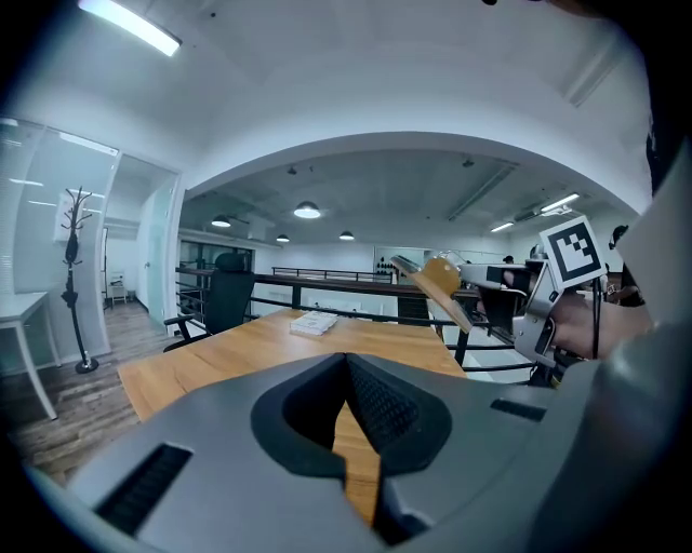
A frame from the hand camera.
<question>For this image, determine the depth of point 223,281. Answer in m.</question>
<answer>I'd say 1.251 m.</answer>
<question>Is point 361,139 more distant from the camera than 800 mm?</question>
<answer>yes</answer>
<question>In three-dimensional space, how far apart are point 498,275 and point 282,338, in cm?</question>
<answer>Roughly 77.8 cm.</answer>
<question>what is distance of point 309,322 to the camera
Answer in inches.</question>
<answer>About 33.7 in from the camera.</answer>
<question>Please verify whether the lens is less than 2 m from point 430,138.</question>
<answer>yes</answer>
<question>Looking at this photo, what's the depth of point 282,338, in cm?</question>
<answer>Roughly 69.8 cm.</answer>
